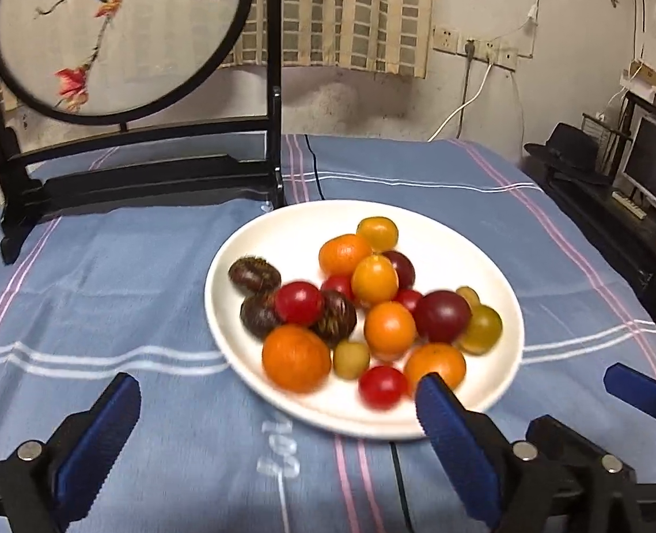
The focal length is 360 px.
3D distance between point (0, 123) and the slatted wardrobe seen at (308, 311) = can't see any slatted wardrobe
the soft blue striped tablecloth seen at (81, 276) observed depth = 29 centimeters
